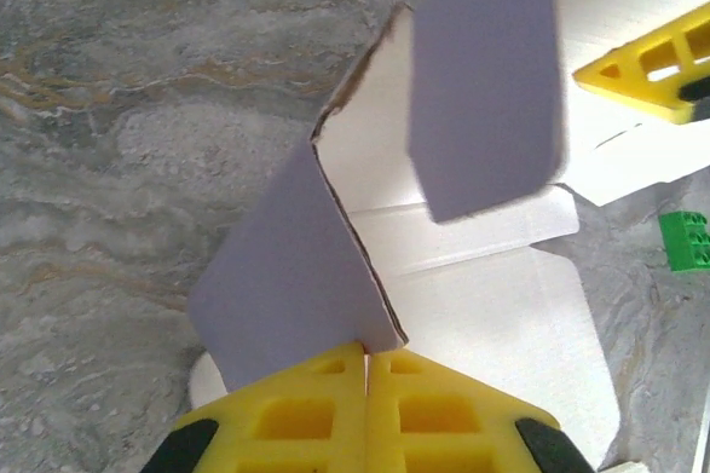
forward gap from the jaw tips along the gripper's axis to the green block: 26.4 cm
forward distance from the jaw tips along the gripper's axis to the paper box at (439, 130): 1.5 cm
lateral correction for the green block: right: 26.3 cm
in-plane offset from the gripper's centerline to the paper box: right: 1.4 cm, up: 4.5 cm
